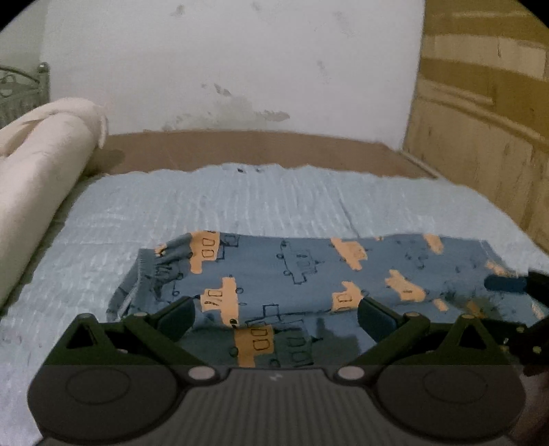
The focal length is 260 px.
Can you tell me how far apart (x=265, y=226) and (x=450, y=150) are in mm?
1127

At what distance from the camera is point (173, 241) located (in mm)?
302

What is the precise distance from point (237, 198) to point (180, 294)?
25.4 cm

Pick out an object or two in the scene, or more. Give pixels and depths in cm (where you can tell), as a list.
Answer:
- pants (308, 274): 31.4 cm
- bed (240, 202): 46.9 cm
- rolled cream blanket (37, 161)

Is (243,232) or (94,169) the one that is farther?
(94,169)

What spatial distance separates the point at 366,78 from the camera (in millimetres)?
1162

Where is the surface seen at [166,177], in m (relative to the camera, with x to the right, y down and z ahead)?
(-0.268, -0.147, 0.564)

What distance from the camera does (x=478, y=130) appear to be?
782 millimetres

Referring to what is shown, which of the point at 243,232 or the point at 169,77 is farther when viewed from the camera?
the point at 169,77

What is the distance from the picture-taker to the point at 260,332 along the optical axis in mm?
236

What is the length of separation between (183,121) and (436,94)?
4.579ft

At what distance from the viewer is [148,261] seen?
26.6 centimetres

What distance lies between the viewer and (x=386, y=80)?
1.165 meters

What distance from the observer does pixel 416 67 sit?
3.627 feet

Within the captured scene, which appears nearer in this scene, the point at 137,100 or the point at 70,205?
the point at 70,205

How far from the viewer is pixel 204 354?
8.21 inches

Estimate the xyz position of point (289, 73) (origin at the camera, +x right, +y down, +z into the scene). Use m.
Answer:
(0.063, -0.858, 1.134)

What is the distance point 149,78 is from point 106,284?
1279mm
